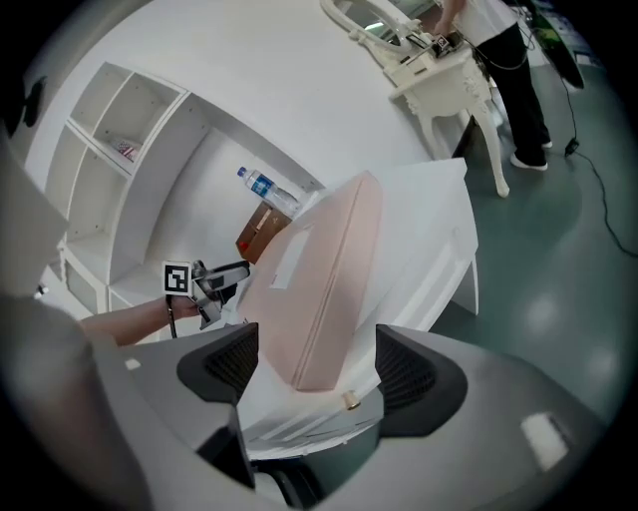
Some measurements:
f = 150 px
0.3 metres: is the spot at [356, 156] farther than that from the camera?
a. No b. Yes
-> b.
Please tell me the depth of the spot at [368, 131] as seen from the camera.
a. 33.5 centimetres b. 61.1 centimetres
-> b.
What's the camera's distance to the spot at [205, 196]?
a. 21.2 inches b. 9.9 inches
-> a.
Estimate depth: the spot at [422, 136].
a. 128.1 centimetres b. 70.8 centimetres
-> b.
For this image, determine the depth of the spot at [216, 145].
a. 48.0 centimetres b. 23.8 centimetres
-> a.
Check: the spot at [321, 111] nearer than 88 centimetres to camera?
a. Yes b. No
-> a.
